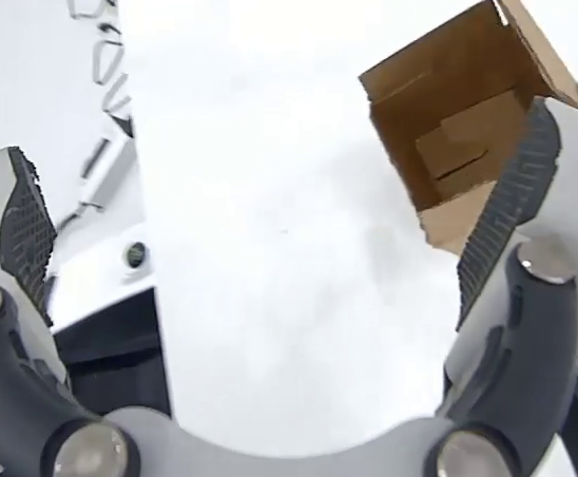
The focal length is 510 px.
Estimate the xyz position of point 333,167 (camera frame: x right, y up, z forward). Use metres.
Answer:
(0.027, 0.047, 0.346)

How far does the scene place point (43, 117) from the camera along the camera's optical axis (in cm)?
151.3

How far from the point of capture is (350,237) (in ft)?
1.096

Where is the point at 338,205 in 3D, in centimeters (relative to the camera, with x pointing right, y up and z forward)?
(2.9, 2.1, 34.1)

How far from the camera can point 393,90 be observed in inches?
9.94

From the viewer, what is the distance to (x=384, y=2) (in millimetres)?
337

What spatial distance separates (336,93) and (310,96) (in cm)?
2.2

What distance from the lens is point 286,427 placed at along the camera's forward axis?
345 millimetres

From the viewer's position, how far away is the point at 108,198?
4.526ft

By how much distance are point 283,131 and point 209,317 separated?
0.474 feet

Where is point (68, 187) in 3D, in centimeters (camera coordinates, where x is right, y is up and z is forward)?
(-62.5, 13.6, 140.9)

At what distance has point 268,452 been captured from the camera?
13.83 inches

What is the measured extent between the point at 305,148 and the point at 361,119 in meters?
0.046

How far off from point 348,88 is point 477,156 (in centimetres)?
10.4

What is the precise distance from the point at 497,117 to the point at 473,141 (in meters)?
0.020

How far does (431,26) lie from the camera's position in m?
0.316

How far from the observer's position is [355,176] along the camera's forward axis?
33.7cm

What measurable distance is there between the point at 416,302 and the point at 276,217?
0.373 ft
